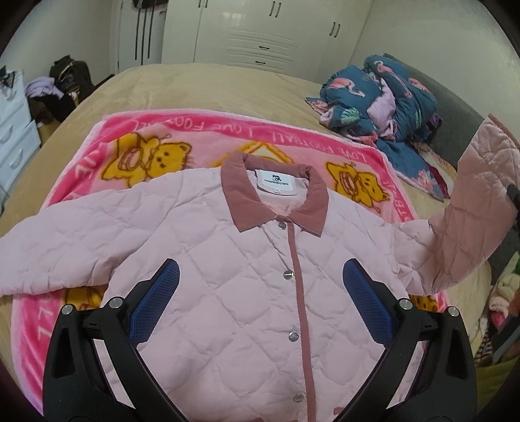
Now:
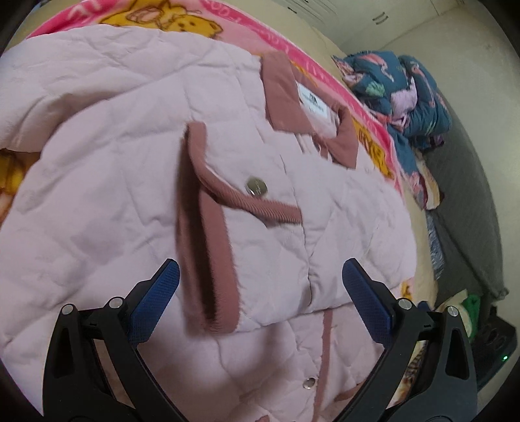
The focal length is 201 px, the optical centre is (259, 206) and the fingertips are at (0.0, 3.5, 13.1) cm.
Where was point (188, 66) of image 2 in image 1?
[170, 210]
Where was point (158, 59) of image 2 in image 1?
[150, 214]
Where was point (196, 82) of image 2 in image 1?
[179, 220]
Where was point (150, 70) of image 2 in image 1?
[148, 225]
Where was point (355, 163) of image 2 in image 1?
[323, 223]
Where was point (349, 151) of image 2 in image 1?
[317, 212]
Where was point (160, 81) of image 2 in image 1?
[157, 230]
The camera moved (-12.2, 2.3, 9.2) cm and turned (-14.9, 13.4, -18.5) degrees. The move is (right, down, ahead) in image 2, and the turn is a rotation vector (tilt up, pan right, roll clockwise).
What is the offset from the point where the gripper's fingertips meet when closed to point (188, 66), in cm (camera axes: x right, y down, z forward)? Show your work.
Match in image 1: (170, 210)
Lens distortion: too large to triangulate
Depth ~ 16.4 cm
Right of the camera ~ -7.6 cm
Down from the camera ~ -15.0 cm
Offset = (right, down, depth) - fingertips = (-7.6, -15.0, 16.4) - (0.0, 3.5, 13.1) = (-7.6, -18.5, 3.3) cm
If I closed now, would that point be between the fingertips? no
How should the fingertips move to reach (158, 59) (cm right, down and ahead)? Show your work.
Match in image 1: (150, 214)
Lens distortion: too large to triangulate
Depth ~ 14.1 cm
Right of the camera ~ -10.2 cm
Down from the camera ~ -14.8 cm
Offset = (right, down, depth) - fingertips = (-10.2, -14.8, 14.1) - (0.0, 3.5, 13.1) = (-10.2, -18.3, 1.0) cm
If I closed now, would that point be between the fingertips? no
